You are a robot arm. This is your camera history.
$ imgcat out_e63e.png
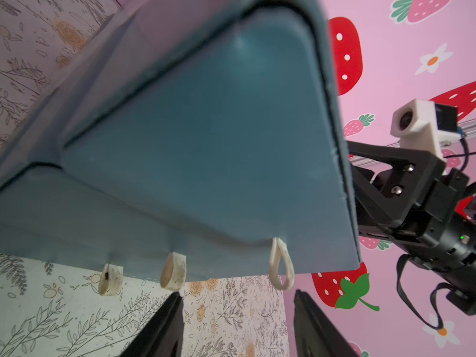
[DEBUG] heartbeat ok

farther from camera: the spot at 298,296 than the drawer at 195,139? yes
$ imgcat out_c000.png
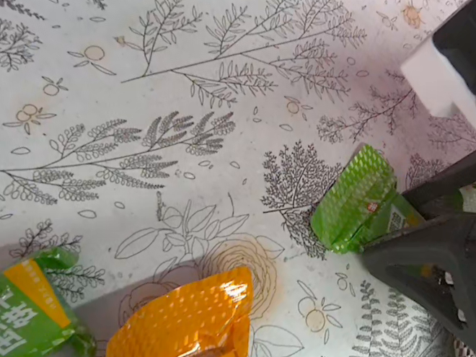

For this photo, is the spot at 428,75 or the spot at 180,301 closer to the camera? spot at 428,75
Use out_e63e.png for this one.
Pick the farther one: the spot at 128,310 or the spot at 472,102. spot at 472,102
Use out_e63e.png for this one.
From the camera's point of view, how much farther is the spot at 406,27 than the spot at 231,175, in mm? 338
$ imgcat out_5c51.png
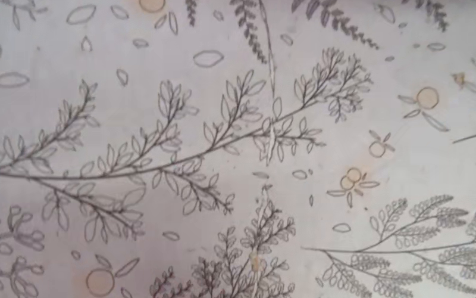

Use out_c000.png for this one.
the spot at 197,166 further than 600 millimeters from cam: no
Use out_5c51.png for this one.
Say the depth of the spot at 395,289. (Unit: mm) 131
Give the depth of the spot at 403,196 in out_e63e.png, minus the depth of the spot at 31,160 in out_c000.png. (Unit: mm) -84
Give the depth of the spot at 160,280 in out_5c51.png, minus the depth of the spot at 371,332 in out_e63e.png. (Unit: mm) -396
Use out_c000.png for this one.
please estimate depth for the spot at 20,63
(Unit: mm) 243
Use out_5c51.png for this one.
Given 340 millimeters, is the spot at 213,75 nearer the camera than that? yes
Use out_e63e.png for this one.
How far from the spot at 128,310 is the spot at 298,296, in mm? 202
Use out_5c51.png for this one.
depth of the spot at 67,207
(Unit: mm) 134
